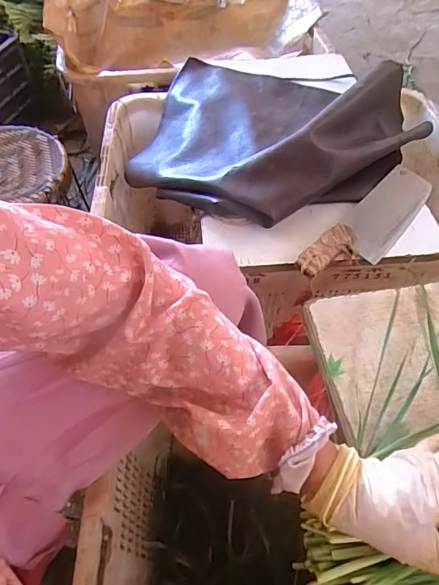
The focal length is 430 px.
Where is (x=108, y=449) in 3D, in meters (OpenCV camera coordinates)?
(-0.111, 0.157, 0.434)

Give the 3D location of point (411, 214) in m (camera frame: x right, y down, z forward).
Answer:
(0.302, -0.123, 0.667)

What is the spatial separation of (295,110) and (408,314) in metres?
0.495

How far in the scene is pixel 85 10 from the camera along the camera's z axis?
1.303m

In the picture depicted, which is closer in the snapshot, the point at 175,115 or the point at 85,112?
the point at 175,115

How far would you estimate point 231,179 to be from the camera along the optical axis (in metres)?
0.634

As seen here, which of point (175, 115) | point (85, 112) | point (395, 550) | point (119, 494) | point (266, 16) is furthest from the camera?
point (266, 16)

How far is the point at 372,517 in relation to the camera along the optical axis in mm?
320

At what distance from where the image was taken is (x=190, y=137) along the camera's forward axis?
77.2cm

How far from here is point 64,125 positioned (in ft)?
4.905

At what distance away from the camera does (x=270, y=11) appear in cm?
130.6

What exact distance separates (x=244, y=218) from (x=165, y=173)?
0.172m

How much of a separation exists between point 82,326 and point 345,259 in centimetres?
40.8

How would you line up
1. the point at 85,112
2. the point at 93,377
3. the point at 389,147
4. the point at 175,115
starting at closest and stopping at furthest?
the point at 93,377 < the point at 389,147 < the point at 175,115 < the point at 85,112

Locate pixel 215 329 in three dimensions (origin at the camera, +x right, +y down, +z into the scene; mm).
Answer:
(-4, 30, 356)

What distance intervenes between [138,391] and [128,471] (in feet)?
0.786

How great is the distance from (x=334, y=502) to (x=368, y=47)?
244.9 centimetres

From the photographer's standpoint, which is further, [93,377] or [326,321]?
[326,321]

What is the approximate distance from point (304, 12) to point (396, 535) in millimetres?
1447

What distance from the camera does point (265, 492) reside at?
0.732 meters

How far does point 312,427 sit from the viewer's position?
1.132ft

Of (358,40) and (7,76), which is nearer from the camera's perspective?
(7,76)

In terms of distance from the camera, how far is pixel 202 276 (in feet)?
1.471
